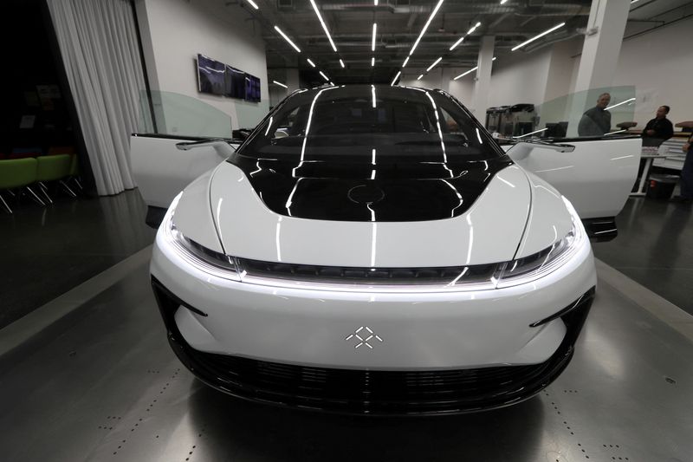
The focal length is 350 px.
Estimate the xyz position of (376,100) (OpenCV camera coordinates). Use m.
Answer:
(0.15, -0.66, 1.79)

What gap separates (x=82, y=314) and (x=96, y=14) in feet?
14.9

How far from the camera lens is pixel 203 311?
863 millimetres

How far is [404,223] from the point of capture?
0.92 meters

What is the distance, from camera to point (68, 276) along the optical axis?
2344 millimetres

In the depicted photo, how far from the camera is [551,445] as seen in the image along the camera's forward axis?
1117 mm

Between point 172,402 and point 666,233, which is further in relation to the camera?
point 666,233

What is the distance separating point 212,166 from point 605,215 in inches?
75.6

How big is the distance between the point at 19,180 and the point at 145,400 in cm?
401

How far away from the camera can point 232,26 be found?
868 centimetres

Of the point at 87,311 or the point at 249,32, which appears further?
the point at 249,32

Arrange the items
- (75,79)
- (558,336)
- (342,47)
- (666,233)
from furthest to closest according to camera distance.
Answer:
(342,47)
(75,79)
(666,233)
(558,336)

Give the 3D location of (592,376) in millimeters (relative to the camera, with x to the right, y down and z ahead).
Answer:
(985, 581, 1411)

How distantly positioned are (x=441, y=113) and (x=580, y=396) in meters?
1.33

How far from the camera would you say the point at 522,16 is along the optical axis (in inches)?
404

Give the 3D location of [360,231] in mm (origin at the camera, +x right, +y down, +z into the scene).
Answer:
(36, 2, 889)

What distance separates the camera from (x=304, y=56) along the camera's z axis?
586 inches

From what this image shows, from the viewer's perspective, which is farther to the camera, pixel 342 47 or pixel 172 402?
pixel 342 47

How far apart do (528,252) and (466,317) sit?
24 cm

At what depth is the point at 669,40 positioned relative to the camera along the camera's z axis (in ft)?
29.1

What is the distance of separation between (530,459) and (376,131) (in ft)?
4.51

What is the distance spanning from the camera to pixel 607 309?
1903 mm

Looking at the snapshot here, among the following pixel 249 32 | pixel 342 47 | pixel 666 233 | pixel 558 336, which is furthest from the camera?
pixel 342 47
